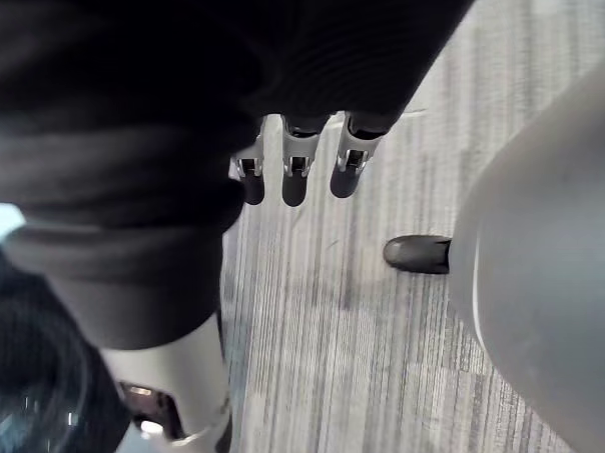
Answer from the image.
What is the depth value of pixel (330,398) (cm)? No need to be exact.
60 cm or so.

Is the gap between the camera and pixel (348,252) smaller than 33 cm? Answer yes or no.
no

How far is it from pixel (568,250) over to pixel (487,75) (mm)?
Looks like 545 mm.

